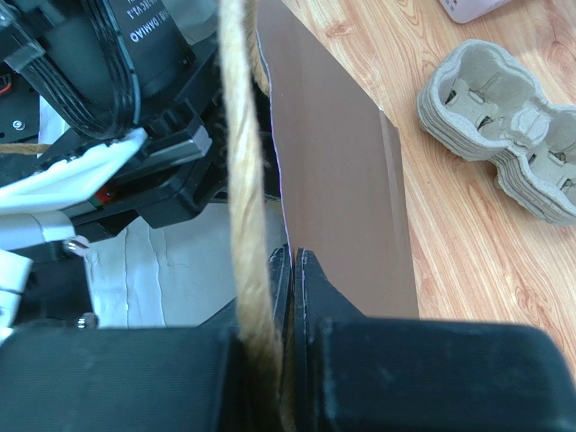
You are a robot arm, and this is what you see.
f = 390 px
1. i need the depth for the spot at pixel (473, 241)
approximately 0.430 m
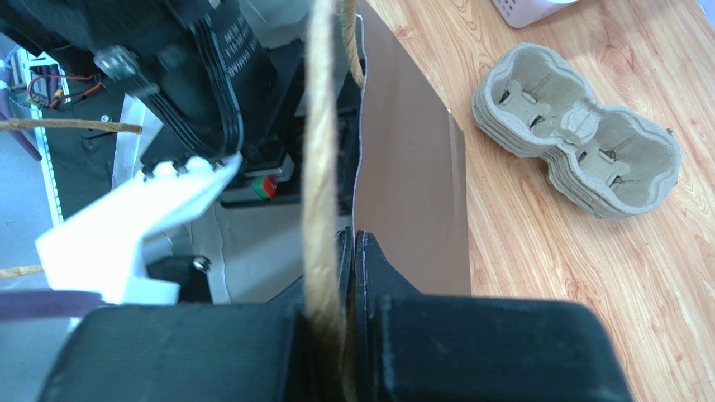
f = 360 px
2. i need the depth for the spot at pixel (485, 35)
approximately 0.472 m
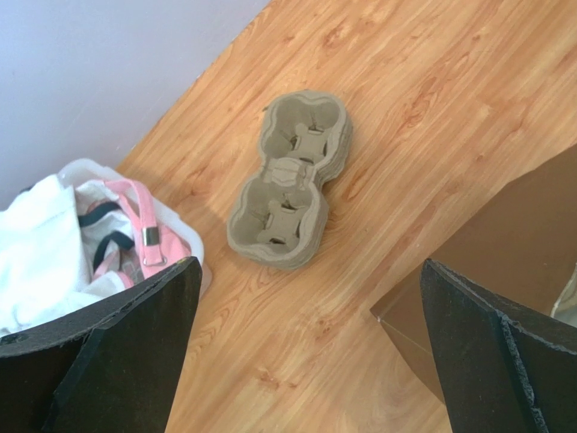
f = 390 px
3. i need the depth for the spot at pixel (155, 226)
approximately 0.440 m
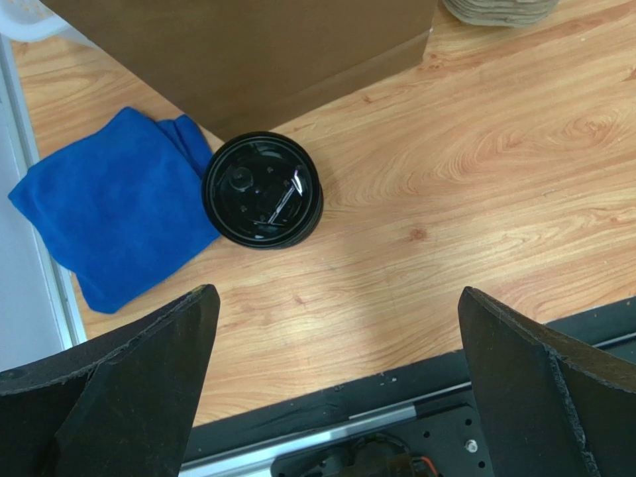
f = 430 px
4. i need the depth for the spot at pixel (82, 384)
approximately 0.074 m
